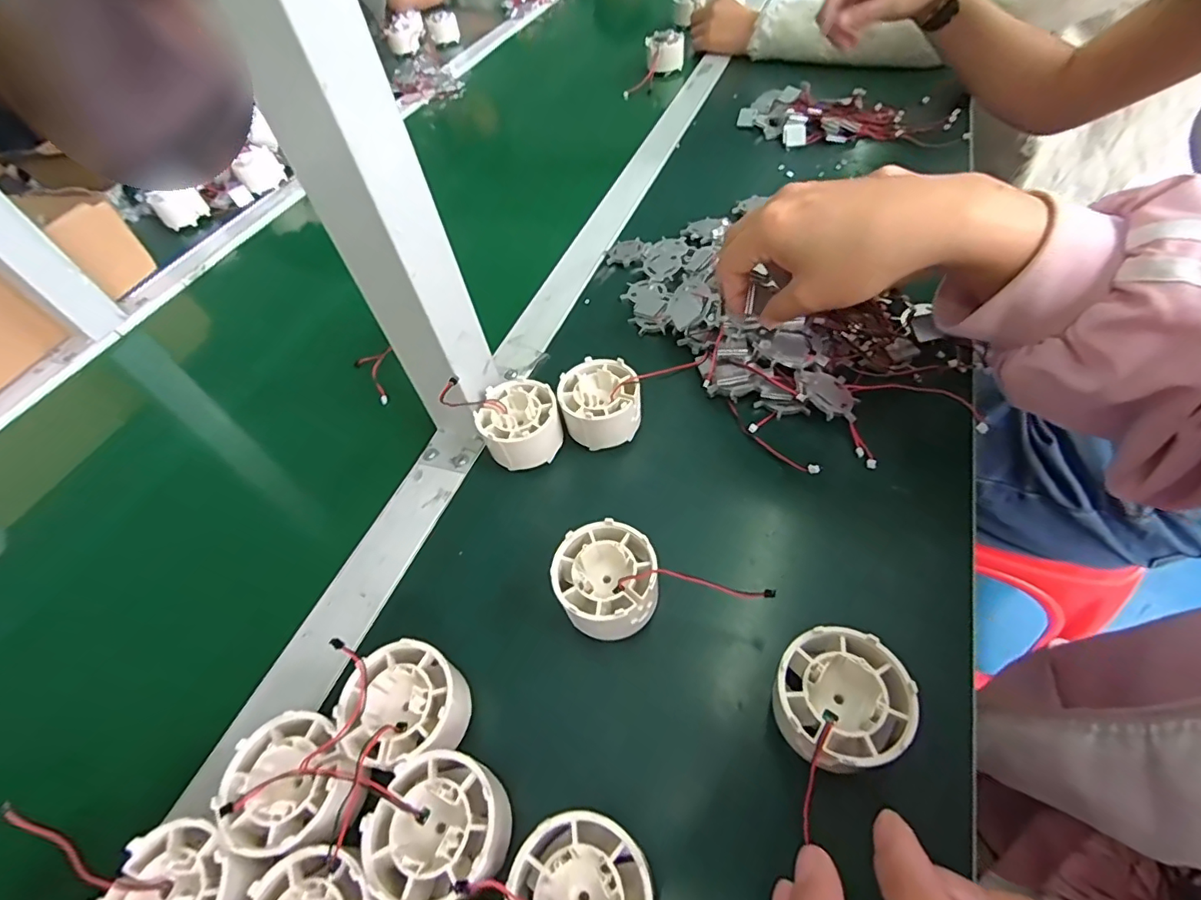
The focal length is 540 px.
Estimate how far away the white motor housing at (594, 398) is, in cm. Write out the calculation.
Edge pixels: (598, 358), (598, 450)
True span ≈ 6.0 cm
Span in pixels = 450 - 358 = 92 px
Distance from the camera = focal length · true span / span in pixels = 540 · 6.0 / 92 = 35.2 cm
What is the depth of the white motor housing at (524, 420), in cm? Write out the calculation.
Edge pixels: (518, 379), (518, 471)
True span ≈ 6.0 cm
Span in pixels = 471 - 379 = 92 px
Distance from the camera = focal length · true span / span in pixels = 540 · 6.0 / 92 = 35.2 cm
